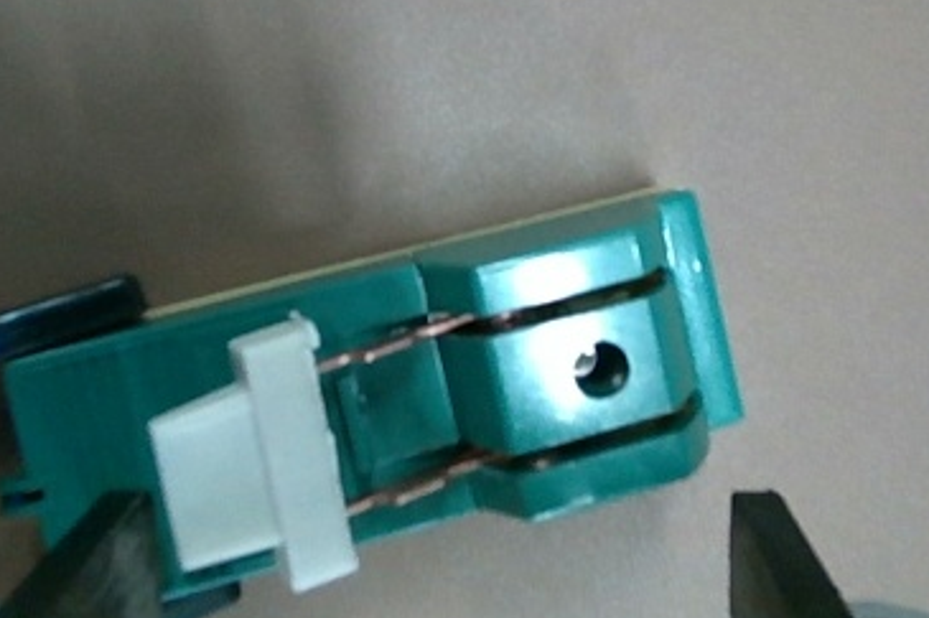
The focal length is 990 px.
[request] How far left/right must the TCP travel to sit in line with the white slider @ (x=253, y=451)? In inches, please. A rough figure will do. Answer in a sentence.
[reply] The lateral move that lines the hand up with the white slider @ (x=253, y=451) is 1 inch left.
